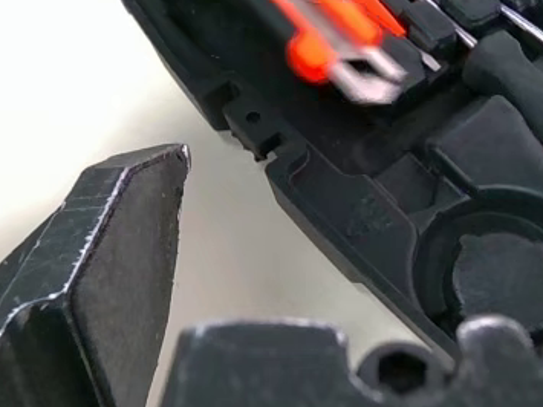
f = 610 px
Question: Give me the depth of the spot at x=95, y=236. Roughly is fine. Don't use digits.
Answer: seven centimetres

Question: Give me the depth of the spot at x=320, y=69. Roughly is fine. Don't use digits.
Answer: nineteen centimetres

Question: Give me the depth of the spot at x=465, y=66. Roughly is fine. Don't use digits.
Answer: twenty-one centimetres

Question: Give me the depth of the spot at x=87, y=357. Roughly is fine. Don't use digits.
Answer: seven centimetres

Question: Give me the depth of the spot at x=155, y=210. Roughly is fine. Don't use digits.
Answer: nine centimetres

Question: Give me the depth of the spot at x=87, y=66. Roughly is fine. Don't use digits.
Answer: twenty-five centimetres

